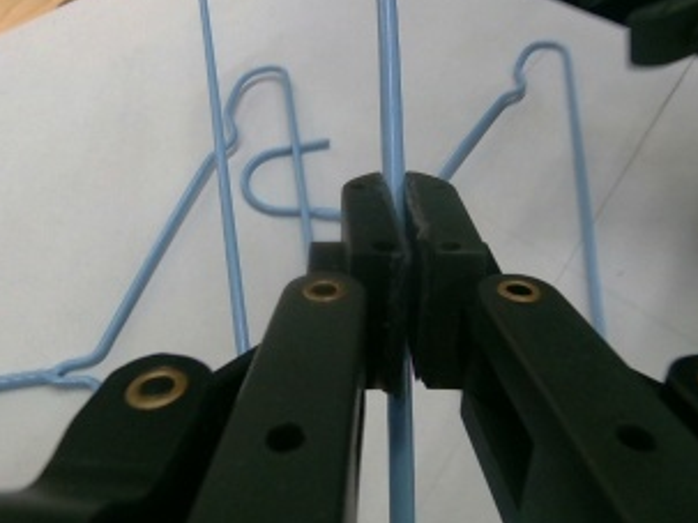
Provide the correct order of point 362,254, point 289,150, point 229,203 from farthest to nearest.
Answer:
point 289,150, point 229,203, point 362,254

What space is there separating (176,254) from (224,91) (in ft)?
0.427

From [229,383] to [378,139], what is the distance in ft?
0.859

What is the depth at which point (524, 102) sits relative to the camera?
1.122 feet

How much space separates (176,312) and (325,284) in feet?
0.570

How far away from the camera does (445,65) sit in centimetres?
35.9

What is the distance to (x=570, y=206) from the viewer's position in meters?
0.292

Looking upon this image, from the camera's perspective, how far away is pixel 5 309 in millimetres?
232

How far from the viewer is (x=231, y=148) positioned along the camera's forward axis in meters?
0.299

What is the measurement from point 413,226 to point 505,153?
0.239 meters

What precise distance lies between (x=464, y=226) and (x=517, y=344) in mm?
33

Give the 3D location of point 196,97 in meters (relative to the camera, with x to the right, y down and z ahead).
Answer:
(-0.098, -0.106, 0.322)

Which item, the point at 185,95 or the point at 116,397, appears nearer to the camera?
the point at 116,397

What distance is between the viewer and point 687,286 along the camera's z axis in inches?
10.46

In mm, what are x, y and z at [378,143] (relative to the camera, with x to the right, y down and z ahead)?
(19, -74, 312)

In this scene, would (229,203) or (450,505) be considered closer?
(450,505)

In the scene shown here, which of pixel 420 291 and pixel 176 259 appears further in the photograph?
pixel 176 259

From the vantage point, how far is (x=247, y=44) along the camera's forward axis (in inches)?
14.05

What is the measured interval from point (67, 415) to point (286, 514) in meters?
0.201

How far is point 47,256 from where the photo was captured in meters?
0.249

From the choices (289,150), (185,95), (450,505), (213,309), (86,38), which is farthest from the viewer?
(86,38)

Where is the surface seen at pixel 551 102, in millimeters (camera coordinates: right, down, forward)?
(141, -111, 344)

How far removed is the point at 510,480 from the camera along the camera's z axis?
7.2cm
